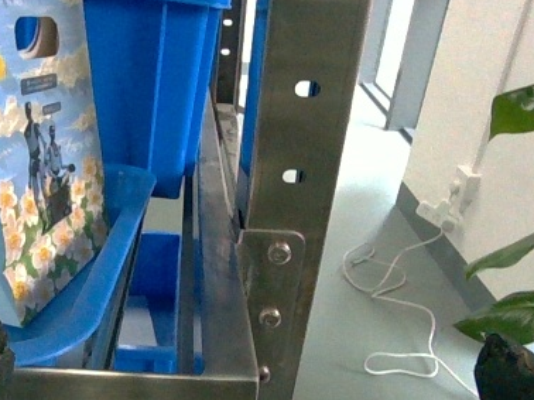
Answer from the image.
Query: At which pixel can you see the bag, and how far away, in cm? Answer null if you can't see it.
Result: (13, 164), 26.5cm
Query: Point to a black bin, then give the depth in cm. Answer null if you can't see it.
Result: null
